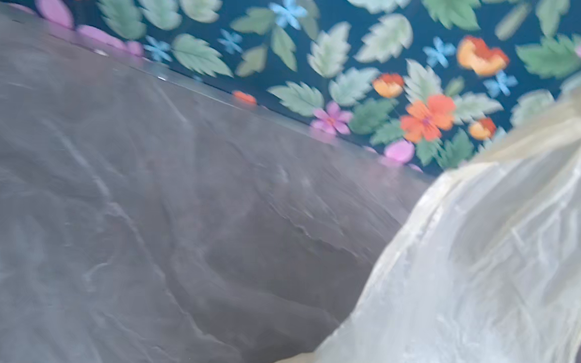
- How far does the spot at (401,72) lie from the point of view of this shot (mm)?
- The spot at (401,72) sits about 443 millimeters away.
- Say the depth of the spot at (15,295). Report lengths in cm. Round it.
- Its depth is about 28 centimeters.
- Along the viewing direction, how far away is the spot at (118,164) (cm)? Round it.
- Roughly 37 centimeters.
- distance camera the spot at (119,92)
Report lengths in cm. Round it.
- Somewhere near 42 centimeters.
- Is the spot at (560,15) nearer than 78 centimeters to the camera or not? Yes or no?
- Yes.
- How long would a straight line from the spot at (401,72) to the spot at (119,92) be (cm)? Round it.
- The distance is about 35 centimeters.
